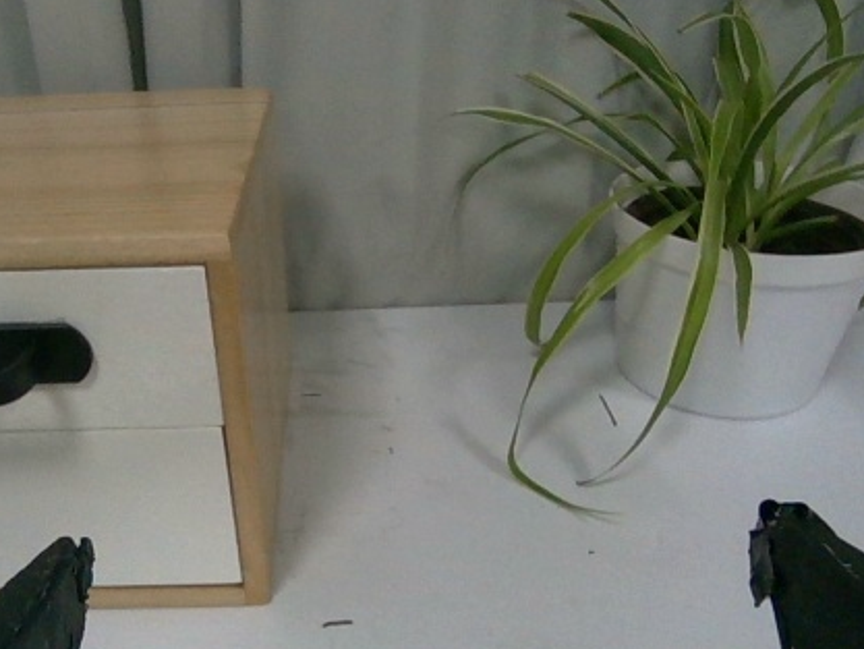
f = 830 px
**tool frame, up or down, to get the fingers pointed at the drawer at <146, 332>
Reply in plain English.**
It's down.

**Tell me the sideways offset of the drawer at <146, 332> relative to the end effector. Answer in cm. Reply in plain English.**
8.0 cm left or so.

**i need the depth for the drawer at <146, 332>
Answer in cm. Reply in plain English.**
That's 33.6 cm.

